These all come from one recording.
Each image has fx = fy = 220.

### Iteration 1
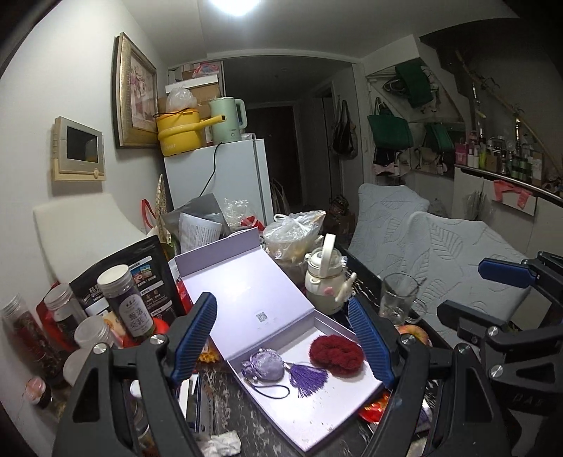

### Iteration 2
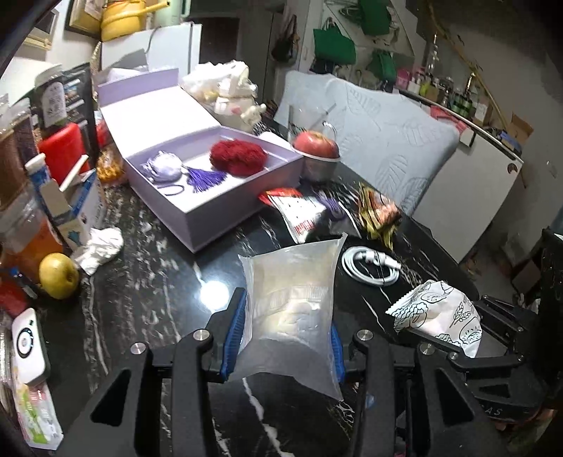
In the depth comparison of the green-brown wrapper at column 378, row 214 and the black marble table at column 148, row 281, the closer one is the black marble table.
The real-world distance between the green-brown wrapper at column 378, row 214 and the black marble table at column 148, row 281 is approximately 29.2cm.
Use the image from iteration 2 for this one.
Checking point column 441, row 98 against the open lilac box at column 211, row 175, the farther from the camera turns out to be point column 441, row 98.
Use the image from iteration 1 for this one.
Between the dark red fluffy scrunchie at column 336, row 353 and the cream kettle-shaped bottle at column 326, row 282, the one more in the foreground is the dark red fluffy scrunchie.
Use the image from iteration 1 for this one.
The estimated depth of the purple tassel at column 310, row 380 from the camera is 33.6cm.
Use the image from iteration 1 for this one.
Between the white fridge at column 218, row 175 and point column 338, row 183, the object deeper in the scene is point column 338, row 183.
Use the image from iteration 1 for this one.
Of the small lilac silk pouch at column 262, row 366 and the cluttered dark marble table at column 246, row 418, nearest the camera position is the cluttered dark marble table.
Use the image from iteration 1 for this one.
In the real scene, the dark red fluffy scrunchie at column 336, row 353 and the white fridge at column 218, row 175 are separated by 91.7cm, point to point.
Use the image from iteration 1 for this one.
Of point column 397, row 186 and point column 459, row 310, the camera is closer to point column 459, row 310.
